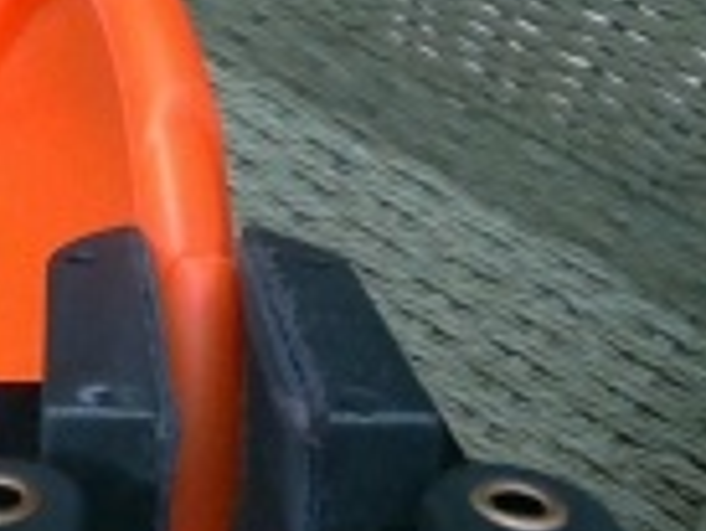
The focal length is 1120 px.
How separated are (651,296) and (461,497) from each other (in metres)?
0.28

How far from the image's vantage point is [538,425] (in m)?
0.32

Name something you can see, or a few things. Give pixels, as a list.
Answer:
- orange plate (59, 213)

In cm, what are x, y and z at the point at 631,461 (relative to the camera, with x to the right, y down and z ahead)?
(7.0, 5.1, 32.1)

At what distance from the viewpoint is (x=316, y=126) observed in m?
0.36

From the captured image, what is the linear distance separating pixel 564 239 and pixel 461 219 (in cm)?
2.9

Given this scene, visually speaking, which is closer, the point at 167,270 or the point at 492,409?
the point at 167,270

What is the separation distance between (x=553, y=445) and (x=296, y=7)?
0.16 m

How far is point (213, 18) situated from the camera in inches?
14.56

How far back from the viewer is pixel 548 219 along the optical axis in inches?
13.69

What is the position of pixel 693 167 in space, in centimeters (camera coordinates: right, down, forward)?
(8.9, -2.7, 33.4)

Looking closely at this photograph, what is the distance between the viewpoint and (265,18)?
37.1cm

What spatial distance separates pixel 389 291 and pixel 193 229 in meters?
0.24

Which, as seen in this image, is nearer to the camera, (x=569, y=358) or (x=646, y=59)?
(x=646, y=59)

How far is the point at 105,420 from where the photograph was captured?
0.07 metres

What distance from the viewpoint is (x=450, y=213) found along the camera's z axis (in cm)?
34.7

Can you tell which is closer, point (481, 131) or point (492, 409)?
point (492, 409)

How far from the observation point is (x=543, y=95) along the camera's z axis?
1.125 ft
